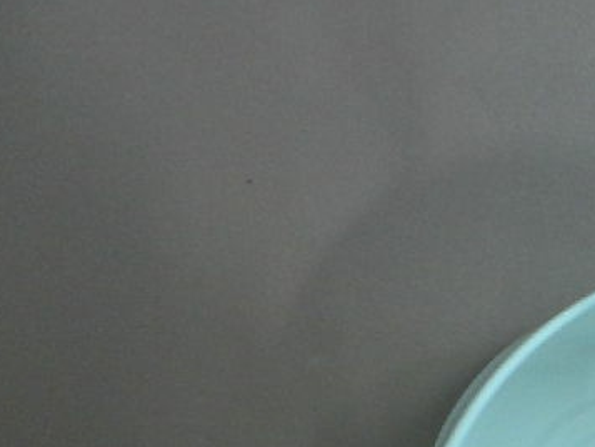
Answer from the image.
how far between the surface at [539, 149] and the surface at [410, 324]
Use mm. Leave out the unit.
49
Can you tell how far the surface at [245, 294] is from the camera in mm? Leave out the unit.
169
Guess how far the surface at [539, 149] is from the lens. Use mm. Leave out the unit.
172
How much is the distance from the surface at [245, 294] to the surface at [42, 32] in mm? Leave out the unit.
71
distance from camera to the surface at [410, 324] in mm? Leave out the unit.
170
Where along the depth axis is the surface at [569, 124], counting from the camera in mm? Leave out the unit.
172
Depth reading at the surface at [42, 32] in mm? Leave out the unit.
170
